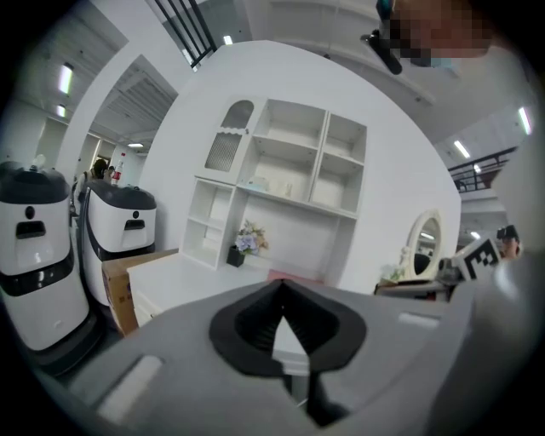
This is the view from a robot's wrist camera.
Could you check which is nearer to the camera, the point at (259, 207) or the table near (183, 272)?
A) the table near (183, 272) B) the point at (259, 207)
A)
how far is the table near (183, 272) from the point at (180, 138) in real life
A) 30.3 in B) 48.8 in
B)
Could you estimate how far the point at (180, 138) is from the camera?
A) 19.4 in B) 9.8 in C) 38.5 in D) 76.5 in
C)
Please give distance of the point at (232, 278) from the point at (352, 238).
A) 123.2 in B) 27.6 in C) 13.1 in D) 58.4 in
B)
